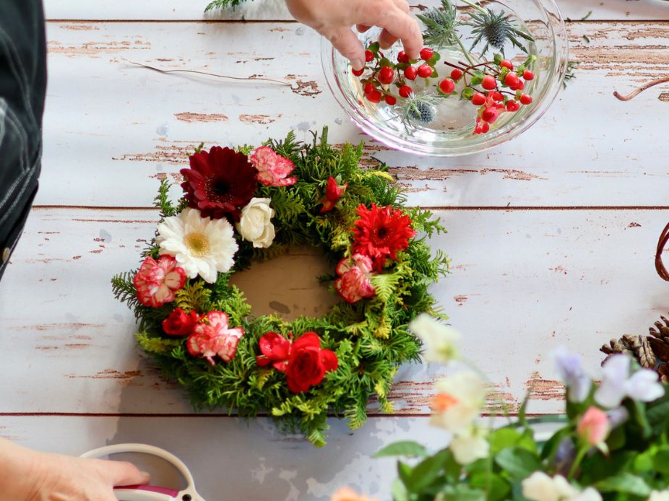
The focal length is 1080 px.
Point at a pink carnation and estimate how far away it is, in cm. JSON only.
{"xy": [213, 338], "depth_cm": 87.9}
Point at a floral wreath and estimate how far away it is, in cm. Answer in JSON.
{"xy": [260, 229], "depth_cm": 91.8}
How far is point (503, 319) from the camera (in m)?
0.97
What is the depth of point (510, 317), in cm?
96.7
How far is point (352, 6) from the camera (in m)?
0.86
